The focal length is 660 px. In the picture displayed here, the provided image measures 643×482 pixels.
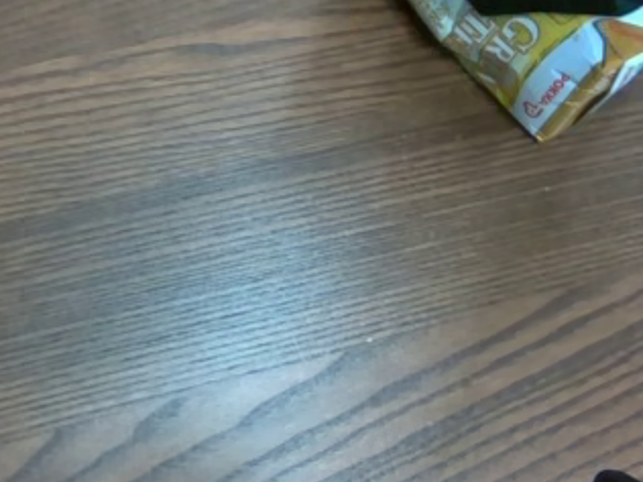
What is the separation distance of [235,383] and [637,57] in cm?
20.8

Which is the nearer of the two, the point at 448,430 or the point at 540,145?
the point at 448,430

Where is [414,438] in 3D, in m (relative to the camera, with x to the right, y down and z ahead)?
(0.036, 0.080, 0.270)

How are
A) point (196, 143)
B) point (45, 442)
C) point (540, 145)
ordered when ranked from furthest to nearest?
point (540, 145), point (196, 143), point (45, 442)

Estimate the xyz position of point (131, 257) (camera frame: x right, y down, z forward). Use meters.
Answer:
(-0.081, 0.007, 0.272)

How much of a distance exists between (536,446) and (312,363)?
0.097m

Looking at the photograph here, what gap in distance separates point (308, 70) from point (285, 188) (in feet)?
0.202

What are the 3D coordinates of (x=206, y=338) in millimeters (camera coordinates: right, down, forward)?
(-48, 40, 267)

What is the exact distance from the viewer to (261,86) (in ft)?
1.017

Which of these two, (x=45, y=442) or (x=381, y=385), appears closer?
(x=45, y=442)

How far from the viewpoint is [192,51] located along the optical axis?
309 millimetres

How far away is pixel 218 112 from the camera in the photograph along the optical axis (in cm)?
30.1

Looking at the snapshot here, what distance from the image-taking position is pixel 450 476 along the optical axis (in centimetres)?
26.8

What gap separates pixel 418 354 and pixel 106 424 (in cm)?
13.0

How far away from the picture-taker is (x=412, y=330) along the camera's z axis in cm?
28.5

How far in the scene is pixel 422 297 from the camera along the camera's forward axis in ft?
0.954

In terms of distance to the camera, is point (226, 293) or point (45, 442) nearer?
point (45, 442)

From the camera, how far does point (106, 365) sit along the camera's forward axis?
25.5 cm

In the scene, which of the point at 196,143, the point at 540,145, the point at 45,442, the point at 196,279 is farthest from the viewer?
the point at 540,145

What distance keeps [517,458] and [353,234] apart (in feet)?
0.371

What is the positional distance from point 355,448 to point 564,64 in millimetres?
178

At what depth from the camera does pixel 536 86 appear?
0.303 meters

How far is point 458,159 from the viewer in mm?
316
